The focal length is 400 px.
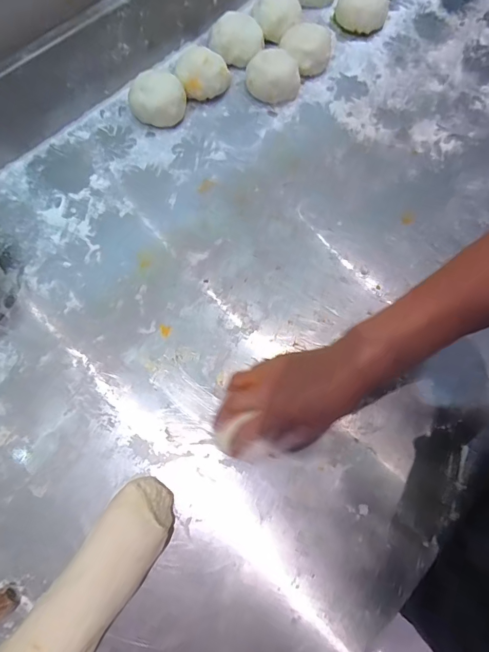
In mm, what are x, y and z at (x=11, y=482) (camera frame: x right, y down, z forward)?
(-234, 157, 398)

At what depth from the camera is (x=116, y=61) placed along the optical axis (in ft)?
1.701

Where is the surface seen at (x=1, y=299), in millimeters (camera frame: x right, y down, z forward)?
(-281, -31, 458)

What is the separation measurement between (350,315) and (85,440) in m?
0.324

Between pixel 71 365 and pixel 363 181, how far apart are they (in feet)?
1.407

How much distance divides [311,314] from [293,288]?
0.125ft

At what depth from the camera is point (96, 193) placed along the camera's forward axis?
0.505 meters

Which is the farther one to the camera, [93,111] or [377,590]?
[93,111]

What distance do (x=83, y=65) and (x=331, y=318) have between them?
431 mm

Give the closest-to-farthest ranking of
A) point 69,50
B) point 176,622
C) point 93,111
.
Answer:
point 176,622, point 69,50, point 93,111

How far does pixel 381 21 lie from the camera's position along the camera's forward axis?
58.9cm

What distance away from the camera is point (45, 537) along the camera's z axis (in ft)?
1.267

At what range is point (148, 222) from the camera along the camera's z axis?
0.493 m

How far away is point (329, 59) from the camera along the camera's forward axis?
0.571 meters

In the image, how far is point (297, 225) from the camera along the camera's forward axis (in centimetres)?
50.2

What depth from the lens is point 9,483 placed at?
0.398 metres

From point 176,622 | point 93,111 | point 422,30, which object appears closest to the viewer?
point 176,622

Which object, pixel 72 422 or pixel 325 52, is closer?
pixel 72 422

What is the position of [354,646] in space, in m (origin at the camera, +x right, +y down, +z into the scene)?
(0.101, 0.295, 0.364)

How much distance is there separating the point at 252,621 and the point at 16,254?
0.470 m

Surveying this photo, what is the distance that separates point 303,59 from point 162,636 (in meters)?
0.692

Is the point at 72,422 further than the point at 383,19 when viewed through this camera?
No

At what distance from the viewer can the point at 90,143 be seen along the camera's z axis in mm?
528
